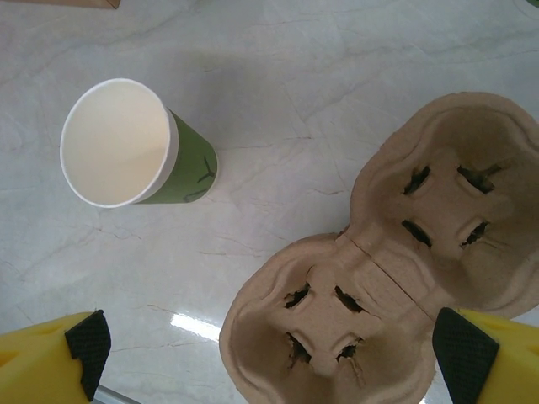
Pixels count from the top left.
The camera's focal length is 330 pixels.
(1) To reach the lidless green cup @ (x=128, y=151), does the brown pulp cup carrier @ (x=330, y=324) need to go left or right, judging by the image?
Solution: left
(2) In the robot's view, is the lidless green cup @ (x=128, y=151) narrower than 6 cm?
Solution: No
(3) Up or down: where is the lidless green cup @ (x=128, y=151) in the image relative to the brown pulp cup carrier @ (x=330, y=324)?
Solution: up
